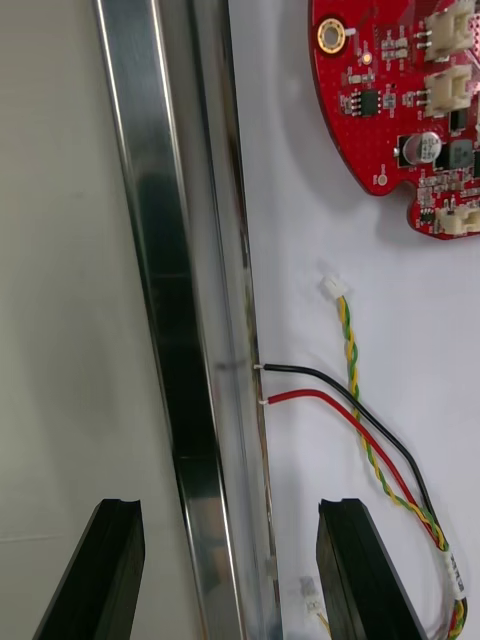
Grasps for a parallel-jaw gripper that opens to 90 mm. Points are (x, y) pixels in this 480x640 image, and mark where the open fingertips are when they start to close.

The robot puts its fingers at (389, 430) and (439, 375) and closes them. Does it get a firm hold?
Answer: No

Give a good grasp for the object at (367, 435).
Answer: [[303, 430], [374, 382]]

